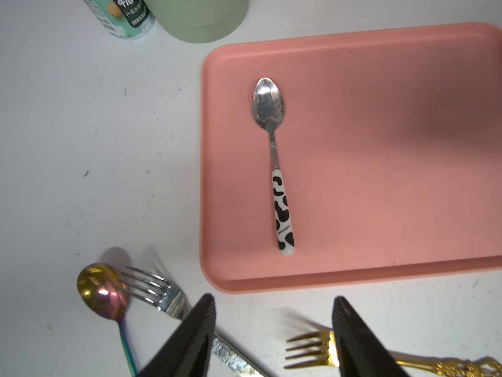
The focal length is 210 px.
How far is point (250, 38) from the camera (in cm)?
28.2
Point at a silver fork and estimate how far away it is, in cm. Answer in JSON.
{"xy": [163, 296], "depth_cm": 20.7}
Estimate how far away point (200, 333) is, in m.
0.077
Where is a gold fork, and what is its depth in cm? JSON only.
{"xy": [326, 338], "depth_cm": 19.6}
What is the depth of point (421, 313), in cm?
19.9
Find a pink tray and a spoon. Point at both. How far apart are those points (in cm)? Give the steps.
Pink tray: pixel (416, 144), depth ≈ 23.8 cm
Spoon: pixel (267, 100), depth ≈ 24.9 cm
Difference in the image plane ≈ 17.6 cm
Depth difference = 24.9 - 23.8 = 1.1 cm
Distance = sqrt(difference in the image plane^2 + depth difference^2) = sqrt(17.6^2 + 1.1^2) = 17.6 cm
